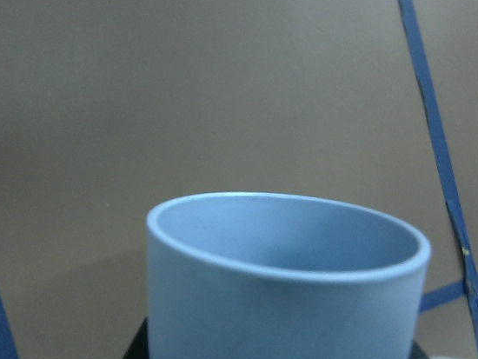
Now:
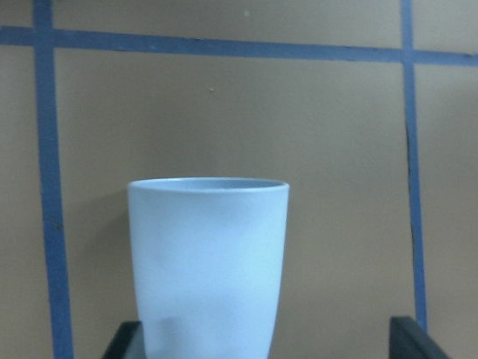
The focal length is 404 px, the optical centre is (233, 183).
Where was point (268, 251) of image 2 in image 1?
moved
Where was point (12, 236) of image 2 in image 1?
out of view
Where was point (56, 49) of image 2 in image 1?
out of view
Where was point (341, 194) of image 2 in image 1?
[319, 59]
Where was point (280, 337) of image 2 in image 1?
hidden
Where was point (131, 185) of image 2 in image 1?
moved
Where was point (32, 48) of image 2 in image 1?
out of view
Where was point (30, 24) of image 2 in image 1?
out of view
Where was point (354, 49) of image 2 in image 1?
out of view
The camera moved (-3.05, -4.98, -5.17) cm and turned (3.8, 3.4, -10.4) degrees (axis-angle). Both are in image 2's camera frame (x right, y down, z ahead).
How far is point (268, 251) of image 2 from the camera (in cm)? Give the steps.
Match in image 1: it moved, so can't triangulate
Depth by eye ≈ 19.3 cm
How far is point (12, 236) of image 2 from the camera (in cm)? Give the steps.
Match in image 1: out of view, so can't triangulate
Depth by eye ≈ 20.6 cm
